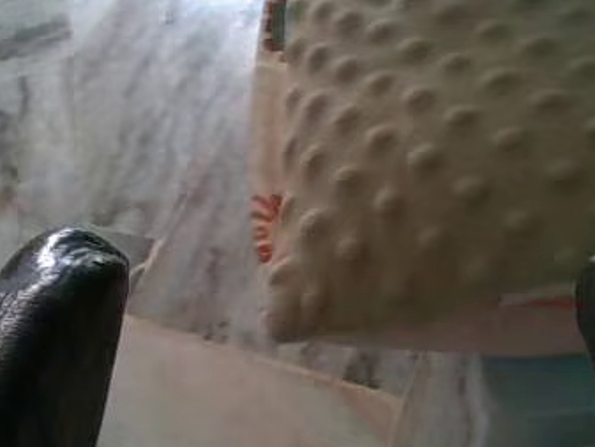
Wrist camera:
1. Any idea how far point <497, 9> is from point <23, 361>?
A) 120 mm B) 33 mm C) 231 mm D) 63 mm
C
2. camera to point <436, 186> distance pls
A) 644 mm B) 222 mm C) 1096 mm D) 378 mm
B
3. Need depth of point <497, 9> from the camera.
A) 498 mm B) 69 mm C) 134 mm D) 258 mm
D
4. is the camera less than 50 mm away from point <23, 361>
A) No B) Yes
A
